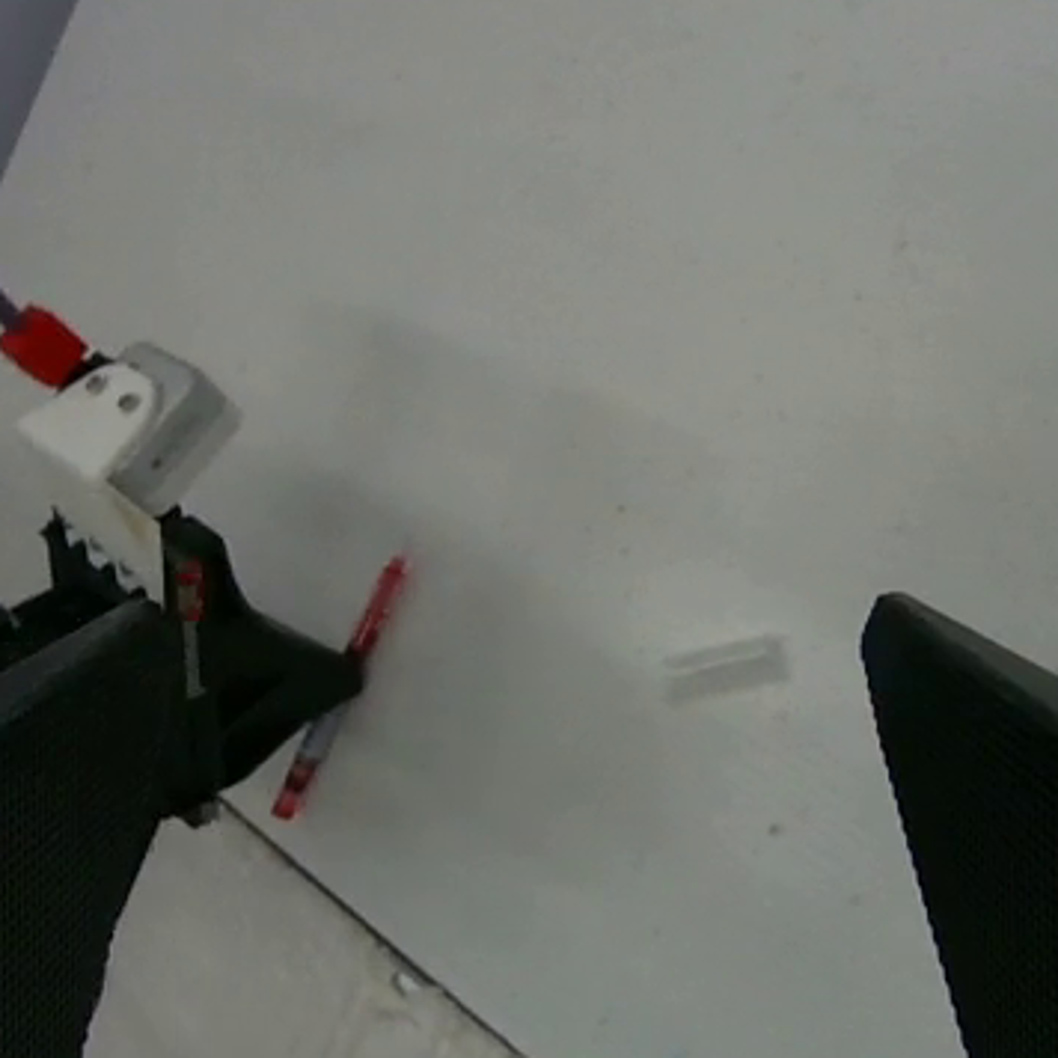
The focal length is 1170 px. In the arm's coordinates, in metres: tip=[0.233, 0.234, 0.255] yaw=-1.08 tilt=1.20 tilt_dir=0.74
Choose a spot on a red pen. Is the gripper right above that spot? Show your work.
Red pen: at (319, 735)
Going straight down, the gripper lands at: (969, 680)
Gap right in the picture ≈ -0.253 m
Gap up in the picture ≈ -0.015 m
Picture right, in the arm's axes = (cos(yaw), sin(yaw)) = (cos(-1.08), sin(-1.08)) = (0.471, -0.882)
Picture up, in the arm's axes = (-sin(yaw), cos(yaw)) = (0.882, 0.471)
Move = gap right * picture right + gap up * picture up = -0.253 * (0.471, -0.882) + (-0.015) * (0.882, 0.471) = (-0.132, 0.216) m
Target = tip + move = (0.233, 0.234) + (-0.132, 0.216) = (0.101, 0.450) m
Distance to move = sqrt((-0.132)^2 + 0.216^2) = 0.253 m
Lined up (within 0.02 m)? 0.253 >= 0.02, so no
